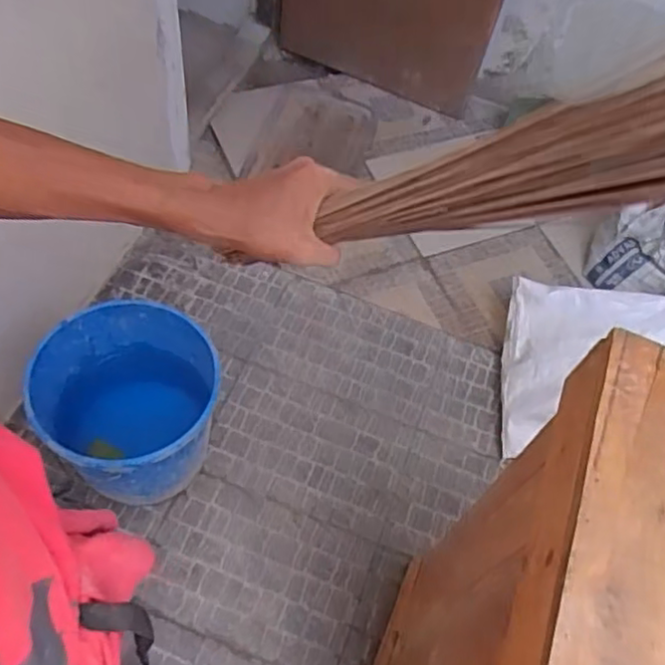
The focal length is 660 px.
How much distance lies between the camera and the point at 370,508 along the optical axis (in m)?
1.47

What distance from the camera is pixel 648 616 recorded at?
497 mm

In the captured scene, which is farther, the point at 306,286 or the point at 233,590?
the point at 306,286

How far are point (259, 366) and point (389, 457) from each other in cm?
38.2

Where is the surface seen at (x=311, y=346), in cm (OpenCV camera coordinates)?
(-5.4, 3.7, 166.4)

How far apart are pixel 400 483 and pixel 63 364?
76.5 centimetres

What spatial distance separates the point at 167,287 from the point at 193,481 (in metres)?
0.52

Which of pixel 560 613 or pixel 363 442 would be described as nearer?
pixel 560 613

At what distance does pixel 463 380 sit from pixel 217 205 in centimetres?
126.4

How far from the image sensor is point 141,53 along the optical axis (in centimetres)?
156.7

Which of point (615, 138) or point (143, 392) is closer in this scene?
point (615, 138)

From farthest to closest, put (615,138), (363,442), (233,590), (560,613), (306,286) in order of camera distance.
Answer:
(306,286)
(363,442)
(233,590)
(560,613)
(615,138)

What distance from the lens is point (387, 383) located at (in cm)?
163.9

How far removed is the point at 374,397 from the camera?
1615 millimetres

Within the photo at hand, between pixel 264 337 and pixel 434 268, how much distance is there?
1.700ft

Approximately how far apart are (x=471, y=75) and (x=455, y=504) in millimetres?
1206

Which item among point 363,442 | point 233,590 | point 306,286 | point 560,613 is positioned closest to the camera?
point 560,613

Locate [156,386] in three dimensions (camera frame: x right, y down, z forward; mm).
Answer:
(-379, 117, 1427)

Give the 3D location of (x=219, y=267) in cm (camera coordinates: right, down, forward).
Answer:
(-29.7, -17.1, 174.6)

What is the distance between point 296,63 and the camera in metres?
2.15

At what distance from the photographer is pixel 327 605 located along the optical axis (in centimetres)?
134.5

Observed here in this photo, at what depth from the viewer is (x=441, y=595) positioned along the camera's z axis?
102.7 centimetres

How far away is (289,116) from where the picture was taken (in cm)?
206.9
